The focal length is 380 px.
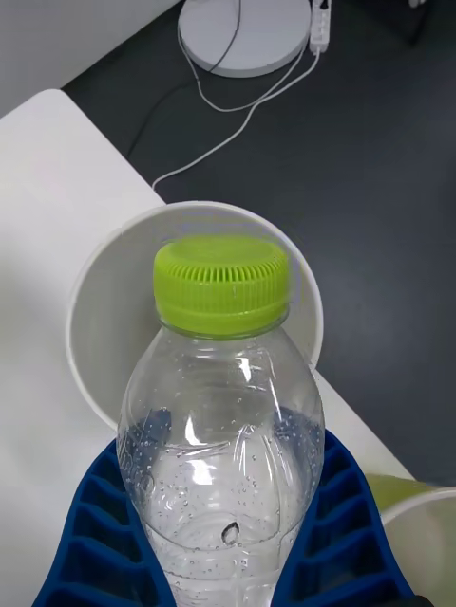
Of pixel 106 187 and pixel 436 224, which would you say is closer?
pixel 106 187

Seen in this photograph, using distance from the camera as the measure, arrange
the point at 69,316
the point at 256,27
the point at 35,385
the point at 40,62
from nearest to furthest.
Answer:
the point at 69,316 → the point at 35,385 → the point at 40,62 → the point at 256,27

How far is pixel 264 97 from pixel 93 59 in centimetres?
76.7

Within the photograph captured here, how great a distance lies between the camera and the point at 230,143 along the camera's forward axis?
4.812 ft

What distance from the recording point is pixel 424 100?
1449 mm

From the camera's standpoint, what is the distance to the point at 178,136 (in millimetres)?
1498

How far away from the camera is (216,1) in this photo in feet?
5.294

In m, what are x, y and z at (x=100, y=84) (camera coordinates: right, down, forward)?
(-0.537, -0.963, 1.601)

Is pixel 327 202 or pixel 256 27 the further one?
pixel 256 27

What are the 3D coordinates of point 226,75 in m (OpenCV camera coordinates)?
(0.010, -0.969, 1.549)

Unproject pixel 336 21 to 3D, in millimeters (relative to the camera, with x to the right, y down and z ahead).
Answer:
(485, -1232, 1590)

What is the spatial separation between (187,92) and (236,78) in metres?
0.211

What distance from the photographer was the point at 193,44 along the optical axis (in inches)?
61.49

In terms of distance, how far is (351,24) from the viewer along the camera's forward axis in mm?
1581

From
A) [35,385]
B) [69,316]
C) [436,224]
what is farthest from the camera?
[436,224]

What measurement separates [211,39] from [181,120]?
39.4cm

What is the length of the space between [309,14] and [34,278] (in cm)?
166.2

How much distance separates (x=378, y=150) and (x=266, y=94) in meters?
0.508

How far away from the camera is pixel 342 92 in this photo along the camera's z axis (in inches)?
58.63

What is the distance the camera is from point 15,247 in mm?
585

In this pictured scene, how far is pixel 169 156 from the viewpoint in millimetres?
1477

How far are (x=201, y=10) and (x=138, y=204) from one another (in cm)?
151.9

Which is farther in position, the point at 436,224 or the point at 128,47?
the point at 128,47
